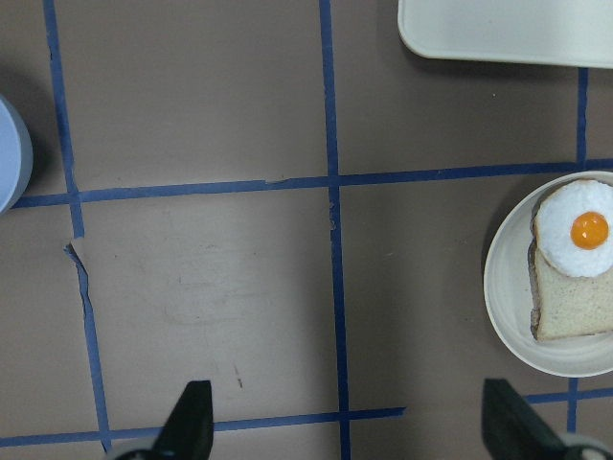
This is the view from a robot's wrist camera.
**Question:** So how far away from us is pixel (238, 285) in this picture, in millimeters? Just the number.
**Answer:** 428

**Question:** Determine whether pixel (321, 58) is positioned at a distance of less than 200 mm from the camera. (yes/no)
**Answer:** No.

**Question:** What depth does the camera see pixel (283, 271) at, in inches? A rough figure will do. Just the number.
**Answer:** 17

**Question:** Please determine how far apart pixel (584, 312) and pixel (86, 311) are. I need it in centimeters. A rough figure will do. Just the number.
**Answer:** 48

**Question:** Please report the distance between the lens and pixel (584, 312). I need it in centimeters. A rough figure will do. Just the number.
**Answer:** 43

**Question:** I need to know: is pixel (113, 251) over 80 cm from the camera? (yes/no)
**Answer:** No.

